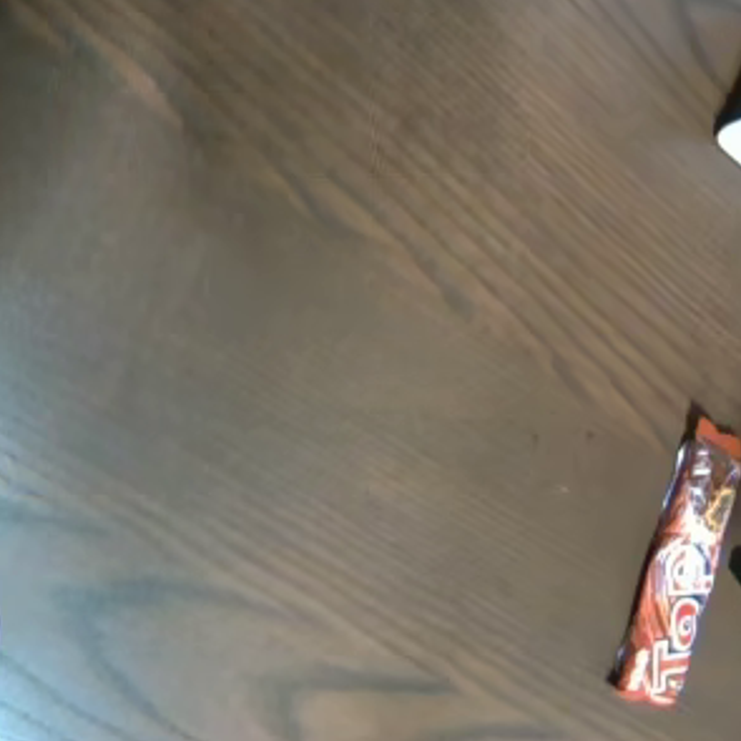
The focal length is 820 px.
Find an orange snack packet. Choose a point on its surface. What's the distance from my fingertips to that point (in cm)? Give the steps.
Where the fingertips would meet: at (368, 594), depth: about 9.5 cm
Orange snack packet: at (684, 551), depth: about 51.1 cm
Ahead = object depth - fingertip depth = 51.1 - 9.5 = 41.6 cm
Right of the fingertips: about 19.5 cm
Down from the fingertips: about 12.1 cm
Distance = sqrt(ahead^2 + right^2 + down^2) = sqrt(41.6^2 + 19.5^2 + 12.1^2) = 47.5 cm
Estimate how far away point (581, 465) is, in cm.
48.8
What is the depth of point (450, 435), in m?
0.454
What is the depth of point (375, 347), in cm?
43.5
